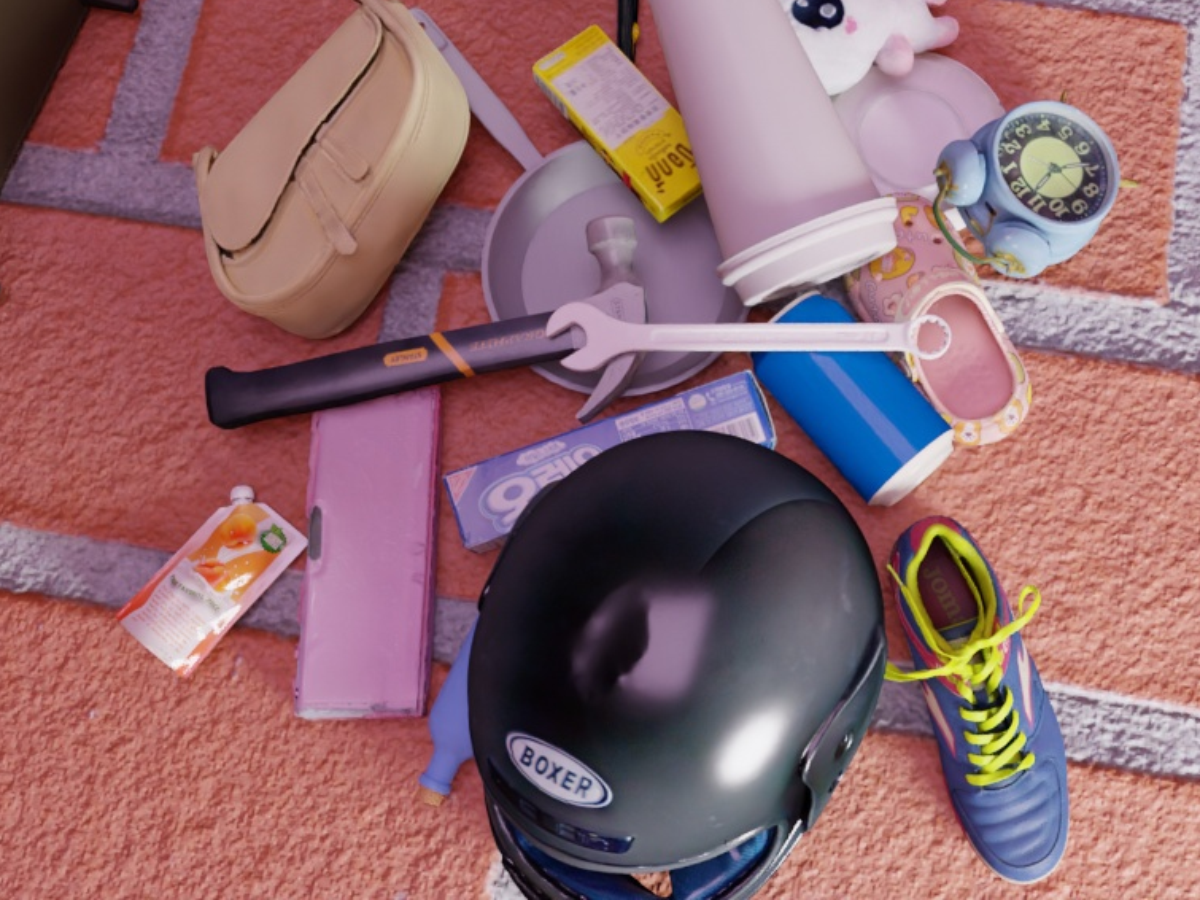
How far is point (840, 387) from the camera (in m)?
0.979
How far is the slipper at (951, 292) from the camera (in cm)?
103.3
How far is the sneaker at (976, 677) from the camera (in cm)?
95.3
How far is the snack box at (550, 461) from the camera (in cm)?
101.8
